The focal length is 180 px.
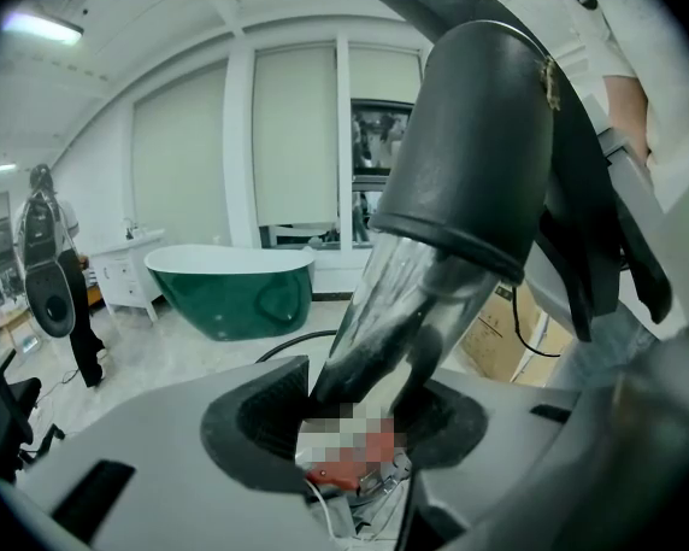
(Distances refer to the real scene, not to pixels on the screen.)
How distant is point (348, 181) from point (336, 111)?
0.69 m

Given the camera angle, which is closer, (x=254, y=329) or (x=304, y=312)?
(x=254, y=329)

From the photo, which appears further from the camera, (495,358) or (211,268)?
(211,268)

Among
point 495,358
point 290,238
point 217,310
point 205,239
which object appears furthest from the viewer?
point 290,238

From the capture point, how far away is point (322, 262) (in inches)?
62.32

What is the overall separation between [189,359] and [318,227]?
69.26 inches

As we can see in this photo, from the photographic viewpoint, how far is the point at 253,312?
1.08 metres

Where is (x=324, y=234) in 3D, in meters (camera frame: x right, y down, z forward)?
(-0.240, -0.495, 2.148)

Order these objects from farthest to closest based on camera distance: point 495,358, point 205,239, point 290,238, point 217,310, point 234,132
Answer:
point 290,238 → point 205,239 → point 234,132 → point 217,310 → point 495,358

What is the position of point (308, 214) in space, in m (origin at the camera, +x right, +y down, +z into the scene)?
(-0.324, -0.559, 1.582)

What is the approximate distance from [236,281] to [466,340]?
1445mm

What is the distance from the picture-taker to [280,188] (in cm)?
148.0

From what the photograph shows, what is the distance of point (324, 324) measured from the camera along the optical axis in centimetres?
137.6

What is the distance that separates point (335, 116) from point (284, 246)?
148.6 cm

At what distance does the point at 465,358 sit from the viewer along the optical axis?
0.97 metres

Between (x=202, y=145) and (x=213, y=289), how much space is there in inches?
58.51

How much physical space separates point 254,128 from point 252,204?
717 millimetres

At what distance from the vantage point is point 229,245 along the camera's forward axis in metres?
1.57

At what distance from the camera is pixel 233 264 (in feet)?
4.30

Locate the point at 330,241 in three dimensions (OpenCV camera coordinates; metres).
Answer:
(-0.157, -0.382, 2.023)

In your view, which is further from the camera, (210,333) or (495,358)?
(210,333)

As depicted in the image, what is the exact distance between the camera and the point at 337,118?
1170mm

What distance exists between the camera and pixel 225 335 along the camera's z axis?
110.1 cm
